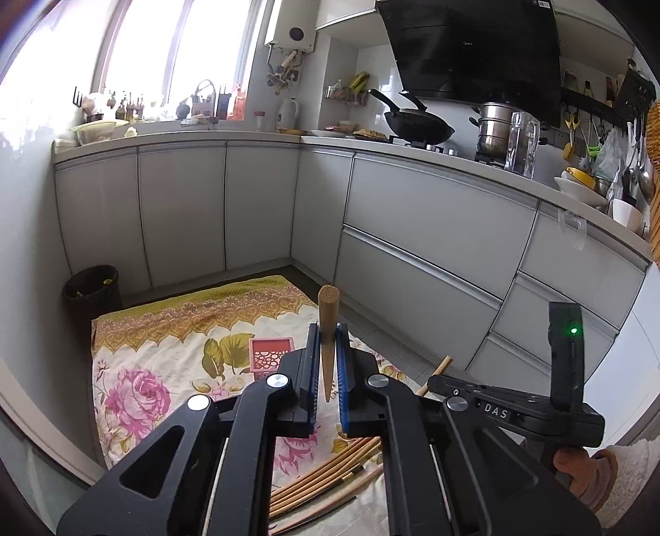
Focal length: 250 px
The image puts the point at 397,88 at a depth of 125.0 cm.
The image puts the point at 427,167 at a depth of 75.4 cm.
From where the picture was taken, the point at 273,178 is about 119.6 cm away.
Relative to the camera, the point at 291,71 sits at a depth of 138.2 cm.
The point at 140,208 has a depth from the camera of 81.6 cm.
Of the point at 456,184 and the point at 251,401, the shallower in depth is the point at 251,401.
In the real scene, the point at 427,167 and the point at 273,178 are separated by 76.1 cm, point to point.
